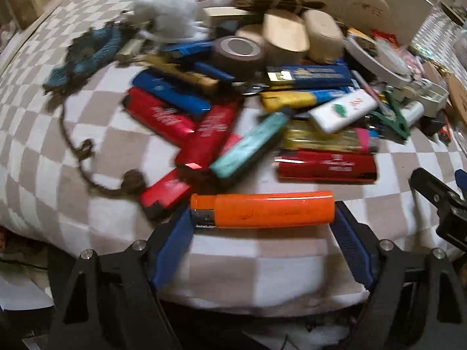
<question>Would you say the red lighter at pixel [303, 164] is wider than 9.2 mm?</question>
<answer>yes</answer>
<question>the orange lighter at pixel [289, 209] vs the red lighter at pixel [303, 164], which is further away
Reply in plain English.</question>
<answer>It's the red lighter.</answer>
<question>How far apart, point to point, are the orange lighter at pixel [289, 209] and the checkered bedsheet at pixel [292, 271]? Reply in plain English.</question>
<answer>It's about 41 mm.</answer>
